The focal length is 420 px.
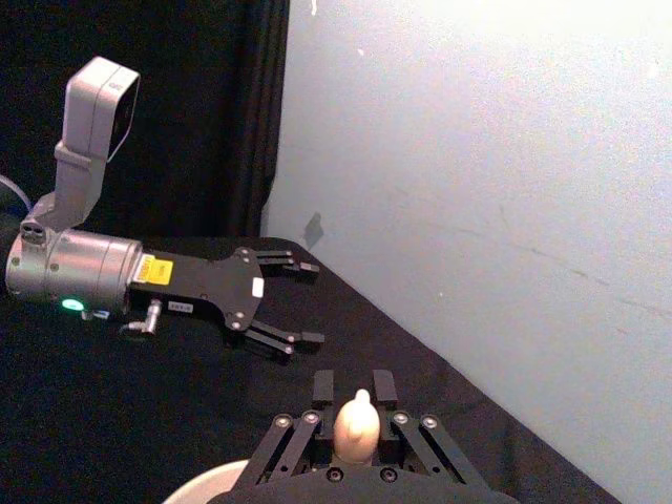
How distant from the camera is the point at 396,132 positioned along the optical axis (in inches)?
23.85

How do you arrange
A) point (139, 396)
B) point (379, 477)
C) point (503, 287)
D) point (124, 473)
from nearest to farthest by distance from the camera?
point (379, 477) → point (124, 473) → point (139, 396) → point (503, 287)

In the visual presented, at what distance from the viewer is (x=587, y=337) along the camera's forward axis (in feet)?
1.29

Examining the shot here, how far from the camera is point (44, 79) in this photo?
0.75m

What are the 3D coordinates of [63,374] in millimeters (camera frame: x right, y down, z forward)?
(-263, 119, 398)

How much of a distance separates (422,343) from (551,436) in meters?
0.19

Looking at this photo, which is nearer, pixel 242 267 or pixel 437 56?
pixel 242 267

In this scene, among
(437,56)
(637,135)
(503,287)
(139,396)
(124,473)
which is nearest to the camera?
(124,473)

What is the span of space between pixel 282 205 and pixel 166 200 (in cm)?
25.7

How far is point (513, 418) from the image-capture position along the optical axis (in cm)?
44.7

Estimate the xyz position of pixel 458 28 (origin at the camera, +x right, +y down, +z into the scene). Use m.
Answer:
(0.154, -0.276, 0.506)

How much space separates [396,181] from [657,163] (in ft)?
1.06

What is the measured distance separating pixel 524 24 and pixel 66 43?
76.2 cm

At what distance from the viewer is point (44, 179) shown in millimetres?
802

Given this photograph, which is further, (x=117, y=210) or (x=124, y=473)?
(x=117, y=210)

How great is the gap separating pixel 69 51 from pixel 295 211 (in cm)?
50.5

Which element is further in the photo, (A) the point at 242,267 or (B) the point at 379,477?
(A) the point at 242,267

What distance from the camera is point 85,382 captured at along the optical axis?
1.292ft

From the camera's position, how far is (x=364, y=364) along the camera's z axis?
49.4cm

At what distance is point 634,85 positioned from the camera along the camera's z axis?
354 mm

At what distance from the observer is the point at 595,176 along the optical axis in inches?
15.02

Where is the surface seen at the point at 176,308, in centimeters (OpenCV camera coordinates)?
(-11.8, 4.2, 31.1)

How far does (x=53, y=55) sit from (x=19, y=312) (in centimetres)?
51.8
